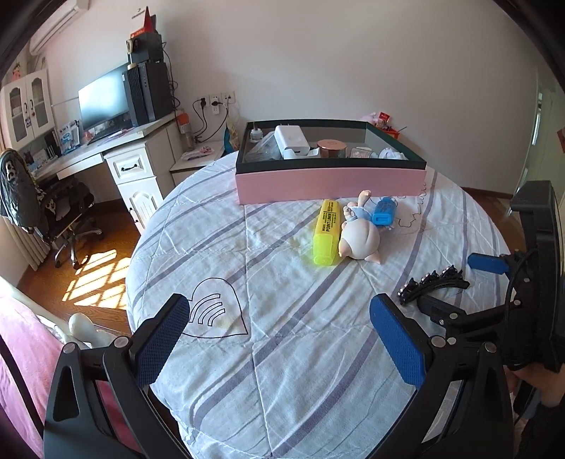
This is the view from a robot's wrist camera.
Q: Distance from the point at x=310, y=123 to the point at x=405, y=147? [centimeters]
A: 21.4 cm
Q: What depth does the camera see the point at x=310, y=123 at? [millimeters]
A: 432 mm
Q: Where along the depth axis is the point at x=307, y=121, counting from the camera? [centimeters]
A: 42.9 cm
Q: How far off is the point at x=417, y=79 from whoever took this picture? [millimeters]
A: 1037 mm
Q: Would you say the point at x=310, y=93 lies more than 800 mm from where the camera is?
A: yes
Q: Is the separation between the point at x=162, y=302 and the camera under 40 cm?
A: yes
